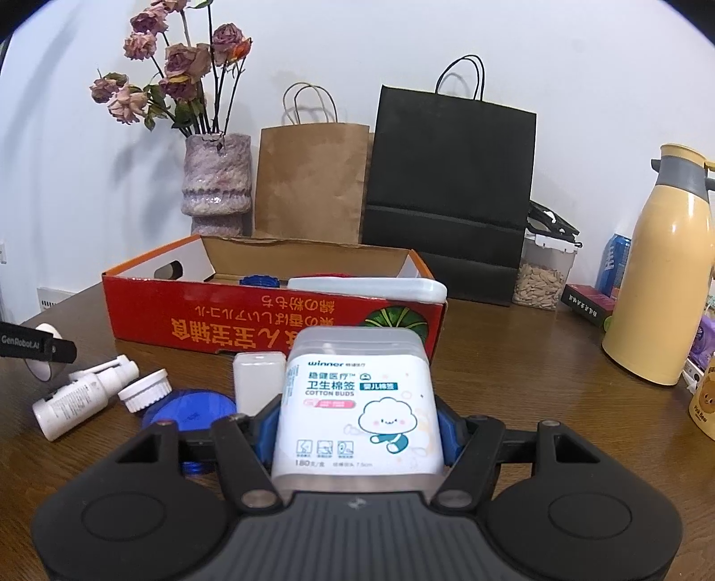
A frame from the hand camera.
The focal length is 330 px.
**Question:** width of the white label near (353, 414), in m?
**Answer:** Maybe 0.053 m.

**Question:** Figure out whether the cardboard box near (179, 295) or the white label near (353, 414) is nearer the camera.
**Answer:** The closer one is the white label.

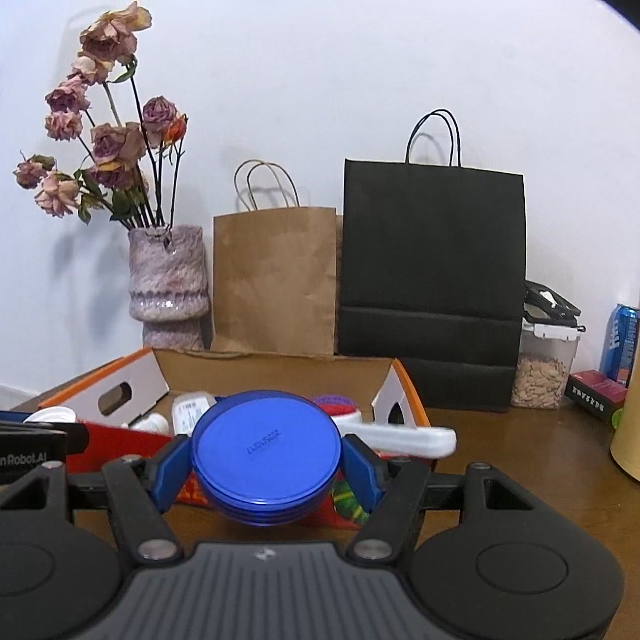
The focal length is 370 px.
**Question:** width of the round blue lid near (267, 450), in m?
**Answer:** Maybe 0.058 m.

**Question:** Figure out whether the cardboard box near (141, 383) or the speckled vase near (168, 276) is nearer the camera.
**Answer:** The closer one is the cardboard box.

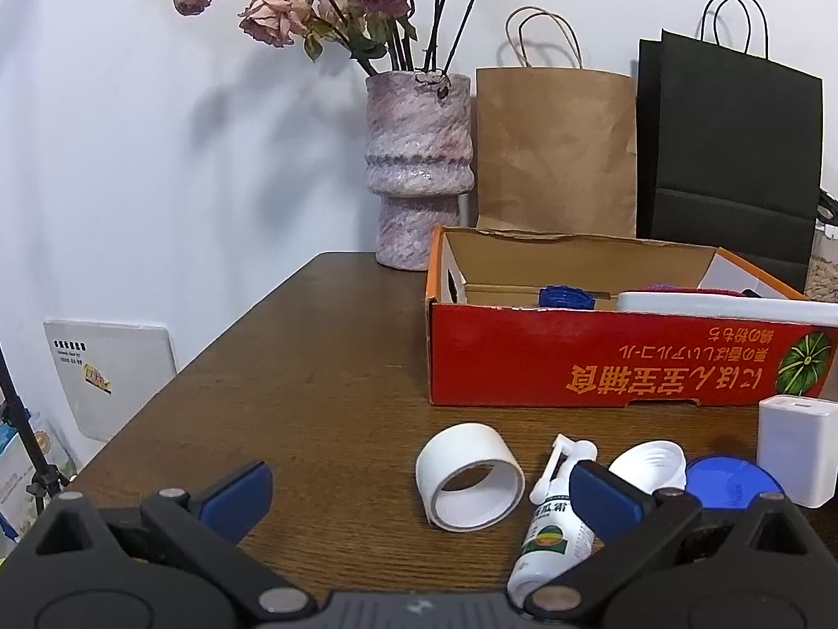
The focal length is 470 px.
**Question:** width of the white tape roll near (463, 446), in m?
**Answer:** Maybe 0.043 m.

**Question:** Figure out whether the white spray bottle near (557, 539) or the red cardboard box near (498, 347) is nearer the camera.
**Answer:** The closer one is the white spray bottle.

